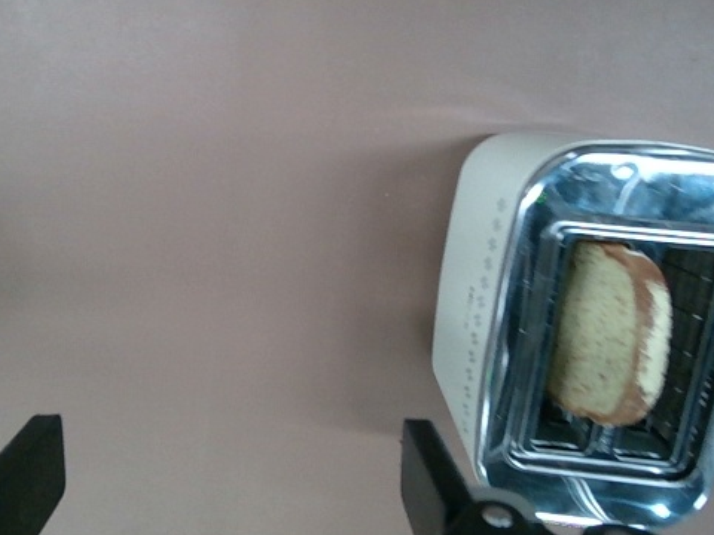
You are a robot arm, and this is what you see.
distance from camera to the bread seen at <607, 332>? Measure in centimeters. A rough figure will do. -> 32 cm
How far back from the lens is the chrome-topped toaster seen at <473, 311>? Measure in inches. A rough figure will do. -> 16 in
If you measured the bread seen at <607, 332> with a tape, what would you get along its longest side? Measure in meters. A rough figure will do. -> 0.10 m
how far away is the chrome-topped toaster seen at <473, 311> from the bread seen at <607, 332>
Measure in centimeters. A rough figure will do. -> 9 cm
